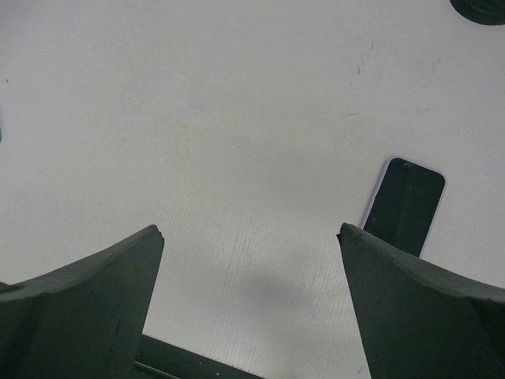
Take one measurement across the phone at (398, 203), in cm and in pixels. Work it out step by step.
Real span: about 7.2 cm
Edge pixels: (374, 194), (434, 217)
Span in the image = sqrt((434 - 374)^2 + (217 - 194)^2) = 64 px
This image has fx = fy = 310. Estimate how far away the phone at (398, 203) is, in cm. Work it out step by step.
Distance = focal length * real span / span in the image = 310 * 7.2 / 64 = 34.9 cm
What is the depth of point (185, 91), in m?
0.434
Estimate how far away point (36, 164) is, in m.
0.428
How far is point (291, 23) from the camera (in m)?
0.444
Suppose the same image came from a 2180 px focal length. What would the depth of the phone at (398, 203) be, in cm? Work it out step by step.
Distance = focal length * real span / span in the image = 2180 * 7.2 / 64 = 245.2 cm
